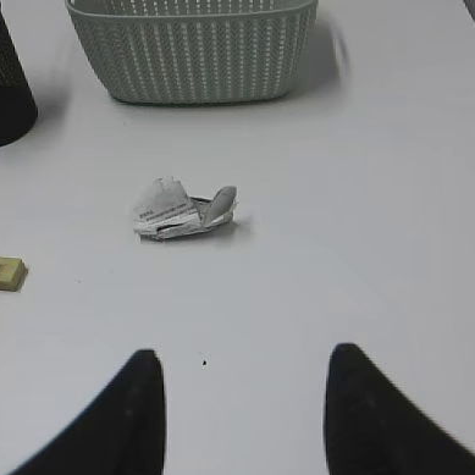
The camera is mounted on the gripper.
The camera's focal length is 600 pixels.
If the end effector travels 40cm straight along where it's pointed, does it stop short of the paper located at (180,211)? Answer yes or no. No
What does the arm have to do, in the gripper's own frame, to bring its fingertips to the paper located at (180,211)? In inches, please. Go 1.6in left, 2.4in down and 11.7in forward.
